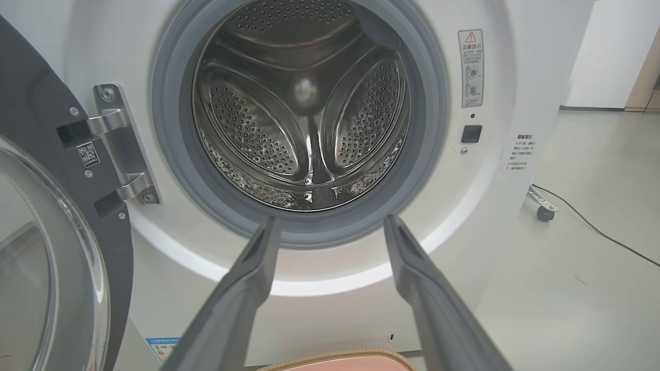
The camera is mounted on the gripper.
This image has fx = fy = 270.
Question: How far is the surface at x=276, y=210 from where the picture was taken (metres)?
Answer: Looks like 0.377 metres.

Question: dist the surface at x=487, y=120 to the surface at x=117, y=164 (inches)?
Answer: 16.5 inches or so.

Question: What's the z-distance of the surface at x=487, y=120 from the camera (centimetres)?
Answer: 30.0 centimetres or so.

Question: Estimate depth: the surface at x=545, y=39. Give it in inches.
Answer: I'd estimate 10.0 inches.

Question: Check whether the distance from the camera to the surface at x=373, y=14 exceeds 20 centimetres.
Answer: yes

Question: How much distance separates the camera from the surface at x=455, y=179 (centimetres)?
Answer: Estimated at 33.7 centimetres.

